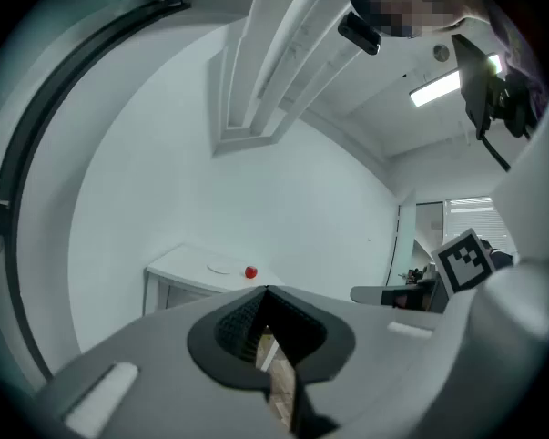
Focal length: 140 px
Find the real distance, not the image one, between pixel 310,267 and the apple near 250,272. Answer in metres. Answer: 0.83 meters
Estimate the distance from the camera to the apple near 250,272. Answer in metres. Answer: 0.84 meters
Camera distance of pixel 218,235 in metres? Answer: 1.10 meters
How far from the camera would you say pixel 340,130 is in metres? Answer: 2.06 meters
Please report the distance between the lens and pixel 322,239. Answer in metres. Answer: 1.51 meters
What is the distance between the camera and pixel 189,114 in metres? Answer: 0.44 meters
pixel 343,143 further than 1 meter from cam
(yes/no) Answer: yes
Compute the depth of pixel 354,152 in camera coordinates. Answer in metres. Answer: 2.14 meters
